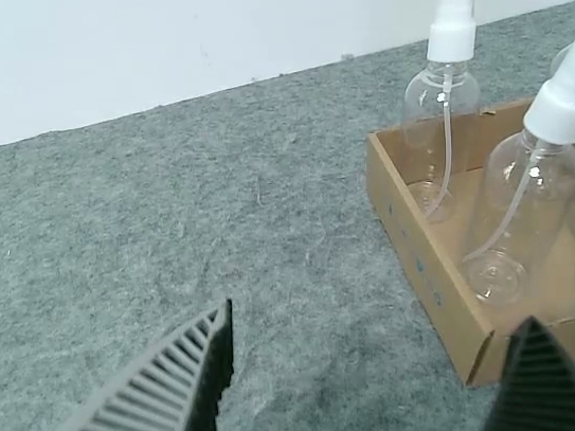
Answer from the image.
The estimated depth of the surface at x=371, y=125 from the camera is 40.4 centimeters.
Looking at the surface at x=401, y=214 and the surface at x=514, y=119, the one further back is the surface at x=514, y=119.
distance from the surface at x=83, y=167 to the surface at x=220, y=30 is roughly 17.3 centimeters
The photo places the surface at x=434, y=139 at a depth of 30.6 centimeters.
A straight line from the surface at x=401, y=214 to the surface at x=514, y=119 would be 13.7 centimeters long.
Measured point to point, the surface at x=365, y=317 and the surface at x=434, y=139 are 12.1 centimeters apart.
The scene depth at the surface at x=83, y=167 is 40.5 centimeters.
